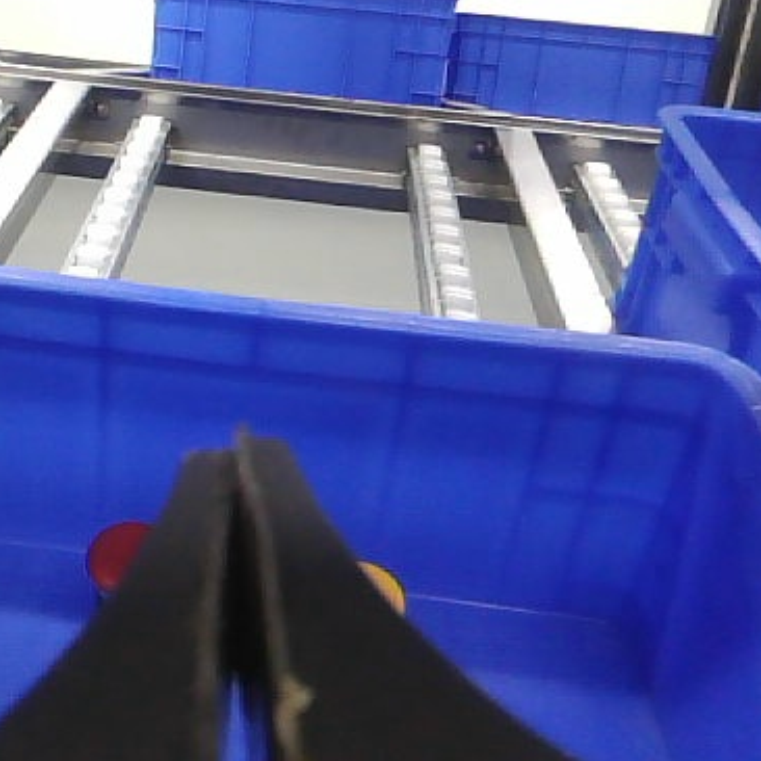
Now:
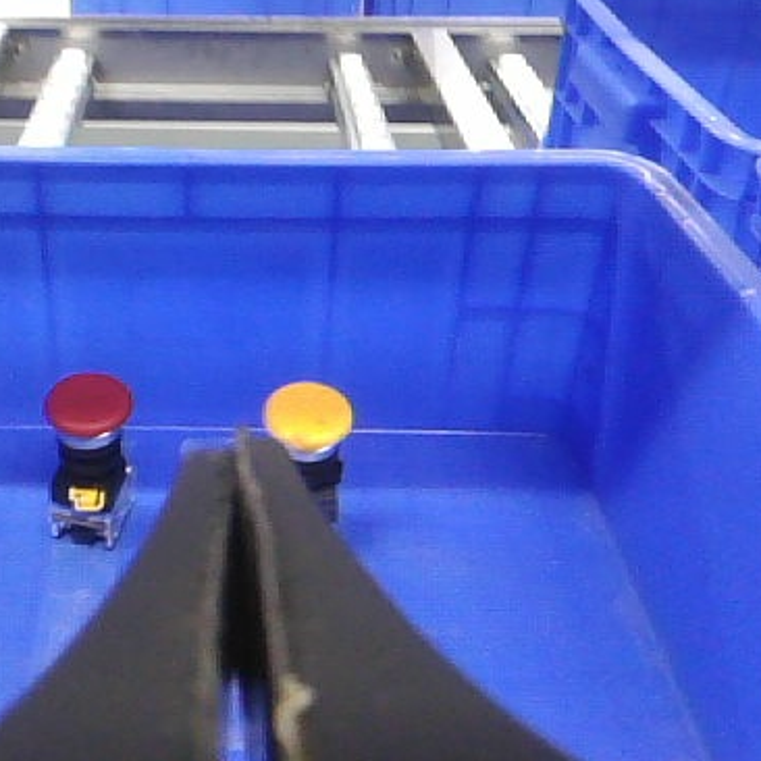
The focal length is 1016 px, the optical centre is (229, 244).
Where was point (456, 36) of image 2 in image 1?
[540, 135]
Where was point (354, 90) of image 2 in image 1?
[431, 186]
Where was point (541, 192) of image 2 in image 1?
[627, 382]
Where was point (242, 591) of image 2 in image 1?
on the gripper
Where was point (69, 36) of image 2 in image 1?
[149, 101]
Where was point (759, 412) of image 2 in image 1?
out of view
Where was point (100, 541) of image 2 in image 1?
hidden
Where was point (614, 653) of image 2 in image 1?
out of view
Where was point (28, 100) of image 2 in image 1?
[102, 160]
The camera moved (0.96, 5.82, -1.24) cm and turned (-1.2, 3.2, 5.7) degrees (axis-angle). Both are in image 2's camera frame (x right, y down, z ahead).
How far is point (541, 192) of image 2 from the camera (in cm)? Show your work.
Same point in image 1: (627, 382)
Lens distortion: small
Without the rotation = (627, 382) rotated by (1.2, -3.2, -5.7) degrees = (573, 321)
Disparity in y = 321 − 192 = 129 px
Pixels from centre = 321 − 244 = 77 px
Depth = (focal length × move down − pixels from centre × move ahead) ÷ disparity = (1016 × 5.82 − 77 × (-1.24)) ÷ 129 = (5913.12 − (-95.48)) ÷ 129 = 6008.6 ÷ 129 = 46.6 cm
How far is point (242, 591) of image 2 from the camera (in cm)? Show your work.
Same point in image 1: it moves with the camera, so can't triangulate
Estimated depth ≈ 9.4 cm
